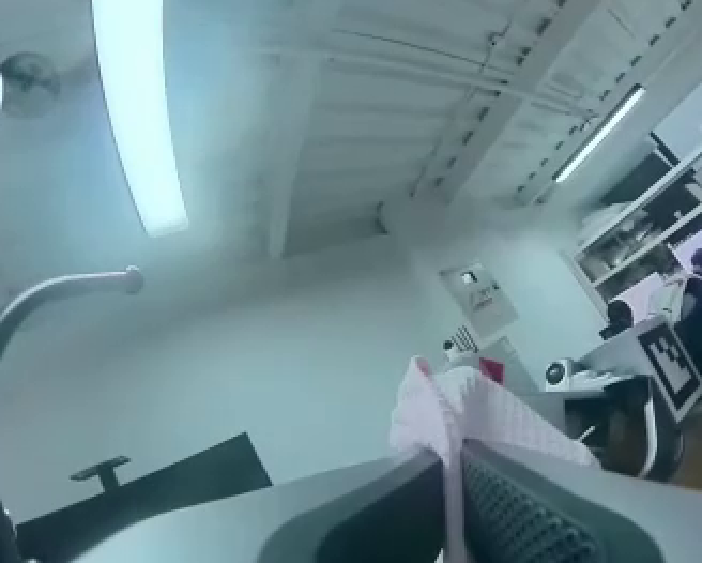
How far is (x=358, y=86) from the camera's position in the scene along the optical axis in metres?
1.55

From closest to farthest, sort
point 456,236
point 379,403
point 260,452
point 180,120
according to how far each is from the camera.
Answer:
point 180,120 → point 260,452 → point 379,403 → point 456,236

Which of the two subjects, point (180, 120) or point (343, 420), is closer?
point (180, 120)

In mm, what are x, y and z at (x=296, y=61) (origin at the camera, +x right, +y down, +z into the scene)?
(-251, -843, 1152)

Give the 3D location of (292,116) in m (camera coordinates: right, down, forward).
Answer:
(-0.278, -0.703, 1.353)

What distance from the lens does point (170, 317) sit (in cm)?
189.0

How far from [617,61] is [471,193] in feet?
6.21

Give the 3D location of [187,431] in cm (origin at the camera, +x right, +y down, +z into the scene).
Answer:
(-87.7, 75.5, 160.5)

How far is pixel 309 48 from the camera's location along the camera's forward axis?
1.08 m

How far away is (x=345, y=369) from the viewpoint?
6.386 ft

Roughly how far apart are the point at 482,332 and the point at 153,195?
2.02 meters

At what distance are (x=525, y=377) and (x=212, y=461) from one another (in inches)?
61.85

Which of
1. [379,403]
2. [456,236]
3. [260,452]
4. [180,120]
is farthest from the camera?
[456,236]

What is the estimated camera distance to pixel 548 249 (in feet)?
9.85

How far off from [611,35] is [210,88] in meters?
2.72

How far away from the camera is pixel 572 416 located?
5.31 inches

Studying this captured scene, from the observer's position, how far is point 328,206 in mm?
2334

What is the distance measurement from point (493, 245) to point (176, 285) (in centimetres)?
244.1

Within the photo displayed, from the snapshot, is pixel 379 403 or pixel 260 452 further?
pixel 379 403

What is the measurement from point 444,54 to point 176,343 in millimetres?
2163

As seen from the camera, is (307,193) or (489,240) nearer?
(307,193)

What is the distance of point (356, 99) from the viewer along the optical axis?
1.62 m

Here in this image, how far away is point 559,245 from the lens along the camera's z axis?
311.1 cm
